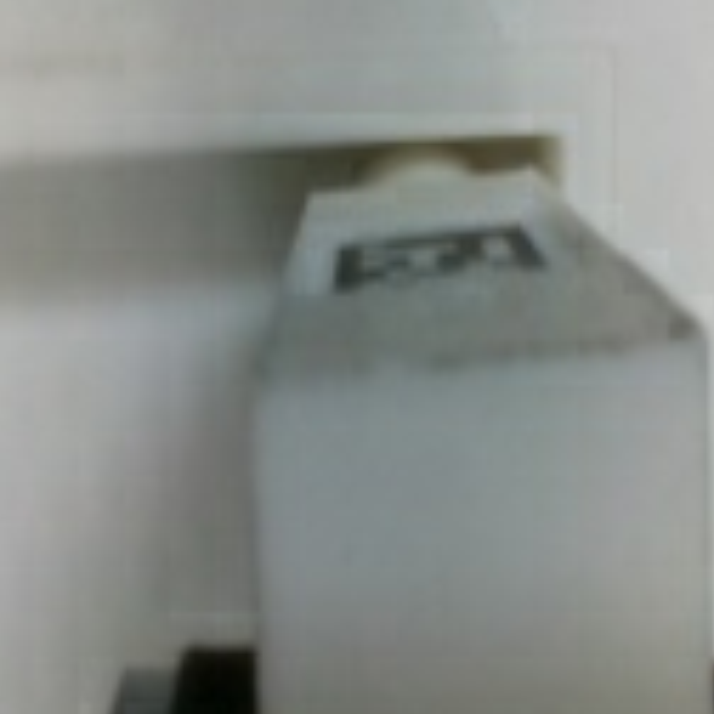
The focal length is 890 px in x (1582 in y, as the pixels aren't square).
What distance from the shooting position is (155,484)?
0.154m

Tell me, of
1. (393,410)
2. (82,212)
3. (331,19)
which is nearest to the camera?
(393,410)

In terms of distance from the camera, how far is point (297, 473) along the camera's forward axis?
0.062m

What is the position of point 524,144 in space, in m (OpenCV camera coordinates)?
(0.022, -0.016, 0.116)

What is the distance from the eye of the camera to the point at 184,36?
115mm

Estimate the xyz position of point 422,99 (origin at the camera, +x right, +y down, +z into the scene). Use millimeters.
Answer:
(8, -19, 115)

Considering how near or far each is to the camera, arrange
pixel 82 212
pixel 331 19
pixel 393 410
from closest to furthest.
pixel 393 410
pixel 331 19
pixel 82 212

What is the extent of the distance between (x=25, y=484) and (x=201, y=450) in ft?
0.096

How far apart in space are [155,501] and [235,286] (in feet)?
0.082

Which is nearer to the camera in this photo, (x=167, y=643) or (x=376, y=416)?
(x=376, y=416)

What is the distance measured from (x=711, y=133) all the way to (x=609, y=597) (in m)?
0.065

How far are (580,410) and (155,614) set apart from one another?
0.359ft

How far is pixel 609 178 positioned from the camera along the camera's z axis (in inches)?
4.57

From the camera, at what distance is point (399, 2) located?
0.373 ft

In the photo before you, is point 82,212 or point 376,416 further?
point 82,212

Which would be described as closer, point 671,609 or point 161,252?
point 671,609

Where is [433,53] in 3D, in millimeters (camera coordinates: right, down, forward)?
(10, -22, 115)

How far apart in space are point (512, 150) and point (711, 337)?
0.100ft

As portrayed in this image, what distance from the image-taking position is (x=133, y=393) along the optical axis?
15.1 centimetres

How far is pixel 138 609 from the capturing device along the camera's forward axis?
0.157 meters

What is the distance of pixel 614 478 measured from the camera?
0.205 feet

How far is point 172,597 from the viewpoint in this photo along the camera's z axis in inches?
6.15

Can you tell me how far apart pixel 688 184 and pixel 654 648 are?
62 mm
